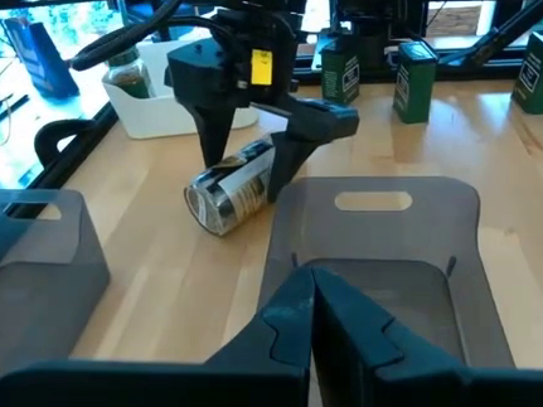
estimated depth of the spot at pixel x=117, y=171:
48.8 centimeters
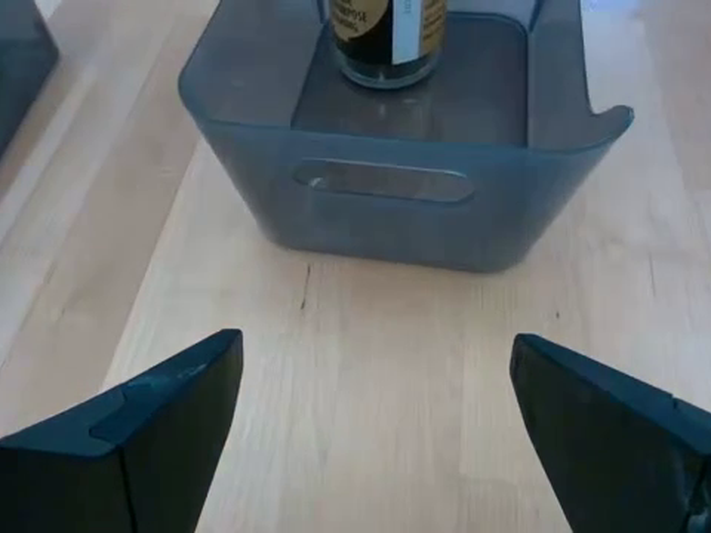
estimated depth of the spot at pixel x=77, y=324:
19.8 centimeters
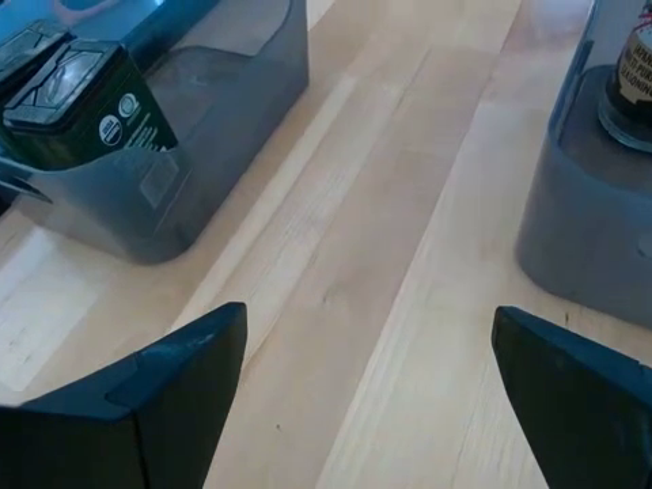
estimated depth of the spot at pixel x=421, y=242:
22.0 centimeters
